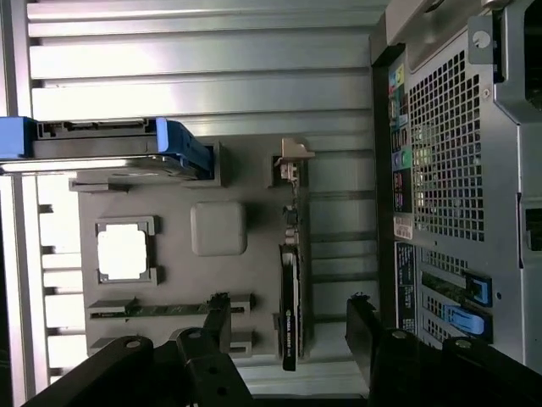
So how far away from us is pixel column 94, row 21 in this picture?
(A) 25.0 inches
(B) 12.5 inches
B
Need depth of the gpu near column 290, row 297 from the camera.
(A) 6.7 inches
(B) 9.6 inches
B
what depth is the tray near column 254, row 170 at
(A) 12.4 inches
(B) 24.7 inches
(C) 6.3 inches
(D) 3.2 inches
A
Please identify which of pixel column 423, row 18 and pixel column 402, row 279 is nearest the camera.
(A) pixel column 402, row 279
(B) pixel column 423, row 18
B
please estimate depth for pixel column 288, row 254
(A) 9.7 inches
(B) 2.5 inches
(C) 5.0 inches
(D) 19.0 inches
A
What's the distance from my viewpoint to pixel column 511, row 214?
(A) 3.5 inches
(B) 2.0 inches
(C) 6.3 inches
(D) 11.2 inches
C
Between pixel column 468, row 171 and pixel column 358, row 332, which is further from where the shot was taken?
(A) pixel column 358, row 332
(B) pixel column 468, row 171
B
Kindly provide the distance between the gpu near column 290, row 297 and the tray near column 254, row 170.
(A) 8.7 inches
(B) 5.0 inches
B
